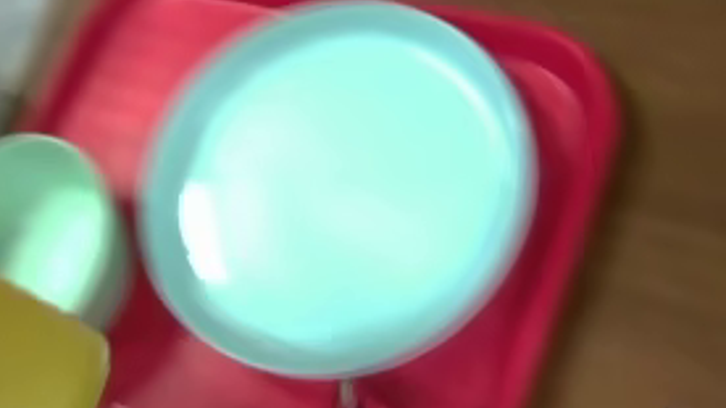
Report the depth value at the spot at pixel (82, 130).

471 millimetres

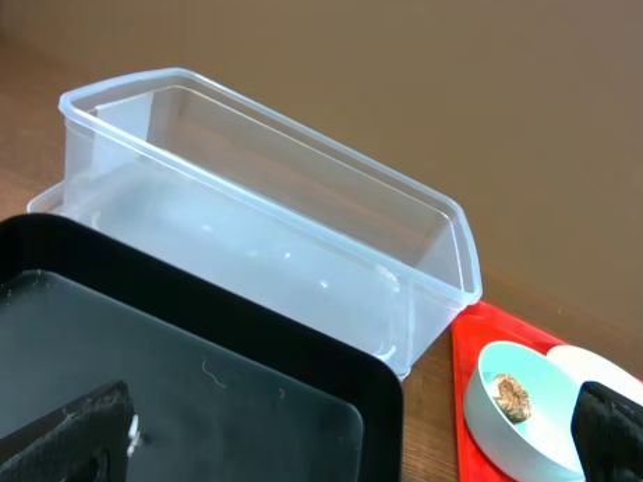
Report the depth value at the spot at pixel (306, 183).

473 millimetres

